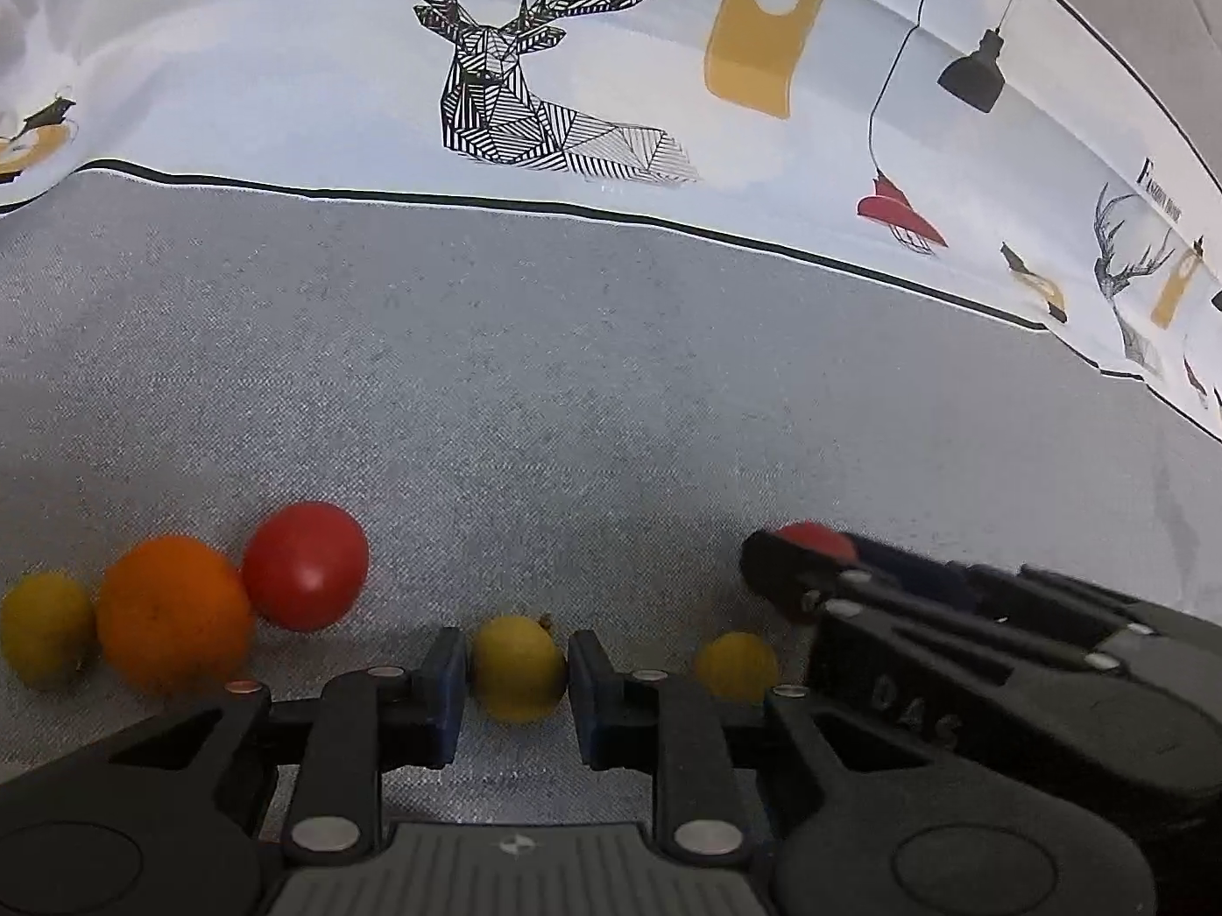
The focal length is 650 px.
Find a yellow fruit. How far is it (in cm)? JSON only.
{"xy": [517, 686], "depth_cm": 13.8}
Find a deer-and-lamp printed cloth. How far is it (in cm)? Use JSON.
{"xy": [539, 78], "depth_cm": 28.0}
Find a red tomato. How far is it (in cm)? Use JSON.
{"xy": [306, 562], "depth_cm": 14.5}
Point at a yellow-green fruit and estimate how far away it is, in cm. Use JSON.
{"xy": [47, 629], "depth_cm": 12.0}
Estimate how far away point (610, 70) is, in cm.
29.2
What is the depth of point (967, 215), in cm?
35.6
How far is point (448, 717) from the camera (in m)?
0.105
